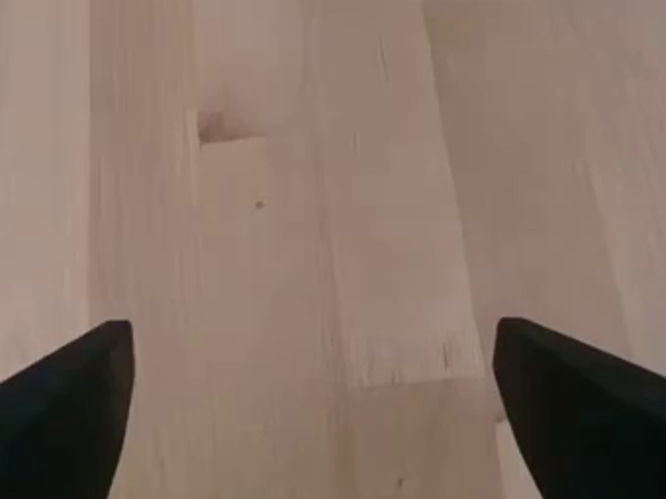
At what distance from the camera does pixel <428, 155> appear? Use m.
0.244 m or so.
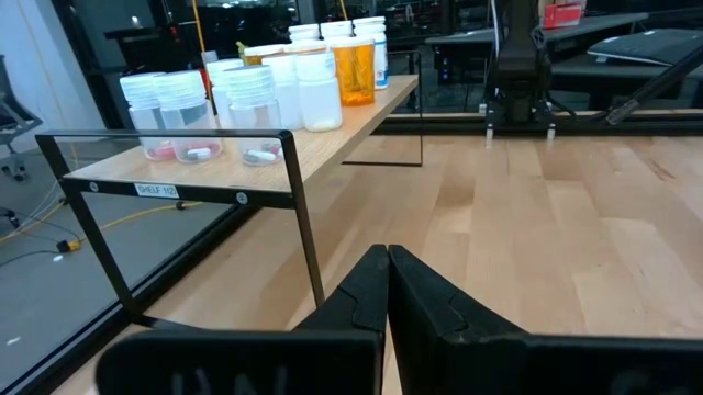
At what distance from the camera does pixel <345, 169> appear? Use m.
0.613 m or so.
